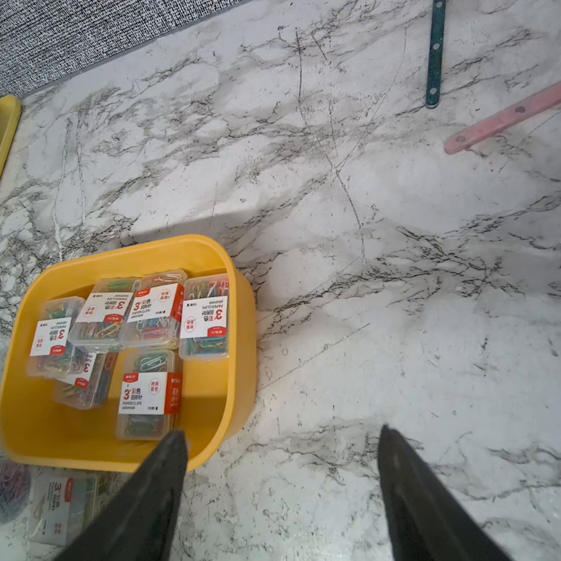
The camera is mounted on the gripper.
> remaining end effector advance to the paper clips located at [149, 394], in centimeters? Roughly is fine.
around 14 centimeters
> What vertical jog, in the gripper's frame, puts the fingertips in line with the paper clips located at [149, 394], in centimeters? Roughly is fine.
13 centimeters down
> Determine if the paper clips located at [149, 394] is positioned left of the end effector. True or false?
true
